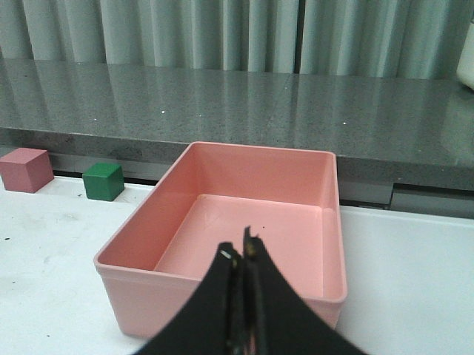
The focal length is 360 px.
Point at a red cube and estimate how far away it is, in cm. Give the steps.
Location: (25, 168)
Edges: (27, 148), (27, 191)
Size in pixels = 191 - 148 = 43 px
Real size ~ 8.3 cm
Distance = focal length * real size / size in pixels = 360 * 8.3 / 43 = 69.5 cm
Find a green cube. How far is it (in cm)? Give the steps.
Location: (104, 185)
Edges: (103, 163), (103, 200)
Size in pixels = 200 - 163 = 37 px
Real size ~ 6.5 cm
Distance = focal length * real size / size in pixels = 360 * 6.5 / 37 = 63.2 cm
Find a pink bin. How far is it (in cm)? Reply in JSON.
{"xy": [221, 188], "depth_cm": 63.9}
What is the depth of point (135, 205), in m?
0.63
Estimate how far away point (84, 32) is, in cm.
128.1
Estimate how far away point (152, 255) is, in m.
0.47
